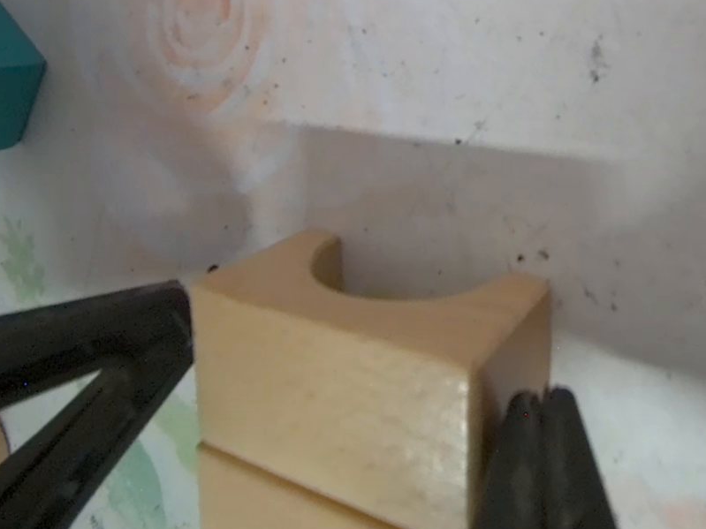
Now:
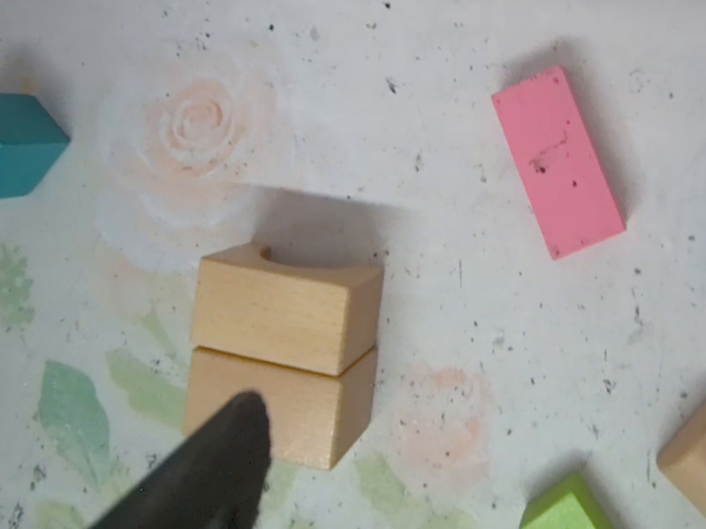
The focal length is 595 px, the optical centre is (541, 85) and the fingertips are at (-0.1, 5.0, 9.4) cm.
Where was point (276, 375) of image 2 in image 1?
[339, 528]
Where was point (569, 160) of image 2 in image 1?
out of view
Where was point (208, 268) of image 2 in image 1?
[211, 307]
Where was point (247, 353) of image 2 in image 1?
[289, 475]
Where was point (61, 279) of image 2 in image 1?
[72, 268]
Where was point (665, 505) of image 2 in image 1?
out of view
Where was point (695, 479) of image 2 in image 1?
out of view
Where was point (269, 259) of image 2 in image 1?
[324, 277]
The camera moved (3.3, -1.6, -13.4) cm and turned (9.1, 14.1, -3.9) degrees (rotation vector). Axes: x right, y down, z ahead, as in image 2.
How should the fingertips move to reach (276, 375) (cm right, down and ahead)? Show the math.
Same point in image 1: (339, 528)
Lens distortion: small
Corrected for the turn = (339, 528) rotated by (-9.1, -14.1, 3.9) degrees = (58, 757)
Disparity in y = 757 - 375 = 382 px
Pixels from centre = 757 - 85 = 672 px
Depth = (focal length · move down - pixels from centre · move ahead) / disparity = (595 · (-1.6) - 672 · (-13.4)) / 382 = (-952 - (-9004.8)) / 382 = 8052.8 / 382 = 21.1 cm
Right of the camera ≈ -9.4 cm
Down from the camera ≈ 9.6 cm
Offset = (right, down, depth) - fingertips = (-9.4, 9.6, 21.1) - (-0.1, 5.0, 9.4) = (-9.3, 4.6, 11.7) cm
Between the fingers? no
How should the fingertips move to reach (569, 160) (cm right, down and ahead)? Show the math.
Same point in image 1: out of view, so can't triangulate
Depth by eye ≈ 21.1 cm
Right of the camera ≈ 1.0 cm
Down from the camera ≈ 2.5 cm
Offset = (right, down, depth) - fingertips = (1.0, 2.5, 21.1) - (-0.1, 5.0, 9.4) = (1.1, -2.5, 11.7) cm
Between the fingers? no
